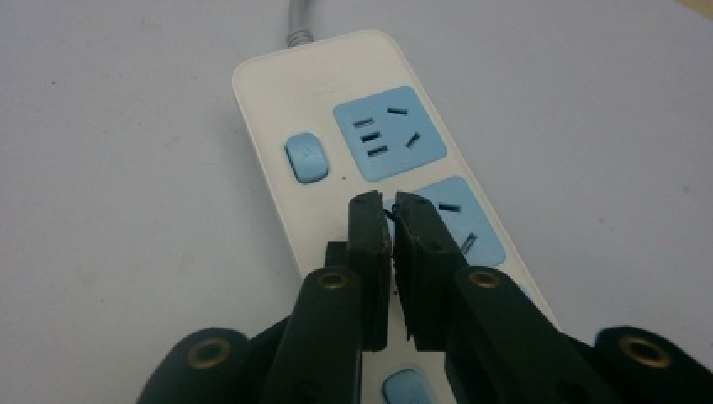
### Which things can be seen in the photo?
A white and blue power strip with a grey cord, black gripper fingers, and a pale surface.

### Along the viewing direction, how far away is the small blue switch button seen at 305,155, in metres?
0.127m.

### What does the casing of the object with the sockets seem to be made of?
It seems to be made of hard plastic.

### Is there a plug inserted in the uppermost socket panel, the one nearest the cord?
No, it's empty.

### What's the depth of the spot at 101,300 in this frame, in metres?
0.131m.

### Depth reading at the spot at 296,164, in metres?
0.126m.

### What's the depth of the spot at 61,290 in this frame, in metres?
0.131m.

